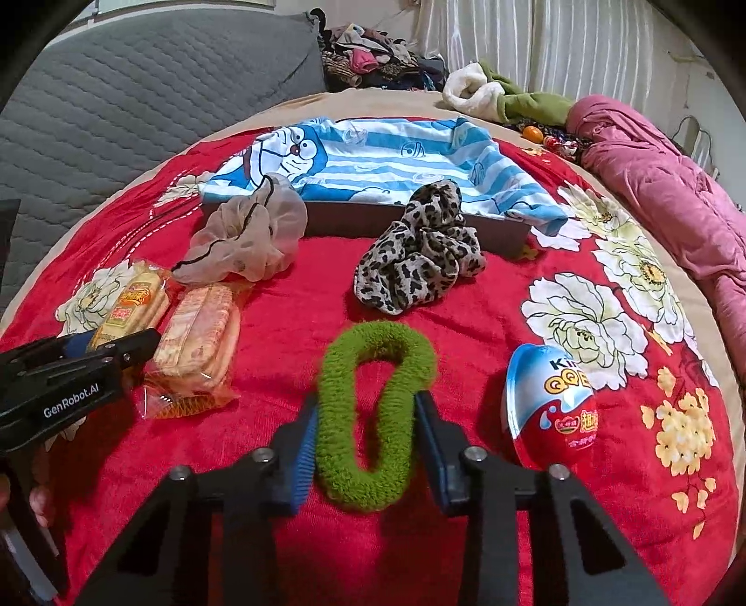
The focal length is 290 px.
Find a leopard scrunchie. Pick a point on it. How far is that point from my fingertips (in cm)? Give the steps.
Where the fingertips would meet: at (372, 405), depth ≈ 12.9 cm
Leopard scrunchie: at (420, 247), depth ≈ 16.2 cm
Forward = object depth - fingertip depth = 16.2 - 12.9 = 3.3 cm
Right of the fingertips ≈ 2.8 cm
Down from the fingertips ≈ -8.3 cm
Distance = sqrt(forward^2 + right^2 + down^2) = sqrt(3.3^2 + 2.8^2 + (-8.3)^2) = 9.4 cm
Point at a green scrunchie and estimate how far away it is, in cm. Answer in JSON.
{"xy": [373, 410], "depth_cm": 12.6}
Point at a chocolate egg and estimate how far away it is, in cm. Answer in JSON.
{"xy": [553, 406], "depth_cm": 9.6}
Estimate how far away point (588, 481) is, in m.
0.100
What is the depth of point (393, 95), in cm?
97.6
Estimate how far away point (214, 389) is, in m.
0.117
